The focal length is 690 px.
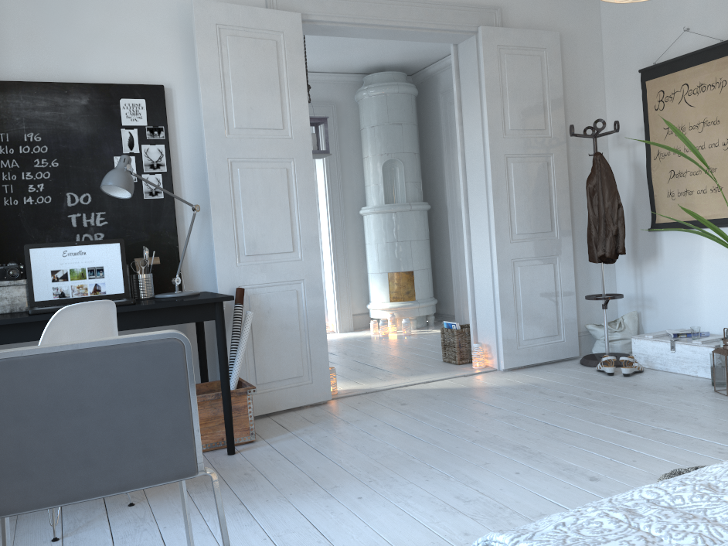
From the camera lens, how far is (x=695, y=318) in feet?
15.1

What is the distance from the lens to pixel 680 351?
422cm

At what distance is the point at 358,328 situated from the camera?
25.1 feet

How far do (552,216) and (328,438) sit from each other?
243 centimetres

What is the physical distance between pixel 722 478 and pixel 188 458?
114 centimetres

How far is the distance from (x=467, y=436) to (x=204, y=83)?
2324 millimetres

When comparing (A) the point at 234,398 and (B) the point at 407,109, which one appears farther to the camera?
(B) the point at 407,109

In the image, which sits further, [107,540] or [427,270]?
[427,270]

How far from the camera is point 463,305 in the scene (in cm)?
730

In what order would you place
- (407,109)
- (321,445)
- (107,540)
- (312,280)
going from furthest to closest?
1. (407,109)
2. (312,280)
3. (321,445)
4. (107,540)

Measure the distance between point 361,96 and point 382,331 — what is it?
2.50 m

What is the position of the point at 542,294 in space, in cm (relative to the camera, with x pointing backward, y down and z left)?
(-482, 15, -126)

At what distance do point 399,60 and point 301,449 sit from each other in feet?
16.2

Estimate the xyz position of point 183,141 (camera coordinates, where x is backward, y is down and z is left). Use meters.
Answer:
(-3.88, -0.74, 1.02)

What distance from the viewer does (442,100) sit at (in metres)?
7.31

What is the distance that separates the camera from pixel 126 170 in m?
3.29

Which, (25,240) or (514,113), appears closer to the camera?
(25,240)

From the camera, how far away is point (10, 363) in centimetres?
139

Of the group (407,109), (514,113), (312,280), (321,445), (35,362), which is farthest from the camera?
(407,109)

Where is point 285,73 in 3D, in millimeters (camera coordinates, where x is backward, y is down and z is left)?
(-4032, -1168, 460)

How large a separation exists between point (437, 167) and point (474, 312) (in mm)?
3013

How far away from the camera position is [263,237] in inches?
155

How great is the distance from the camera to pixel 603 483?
2.54 meters
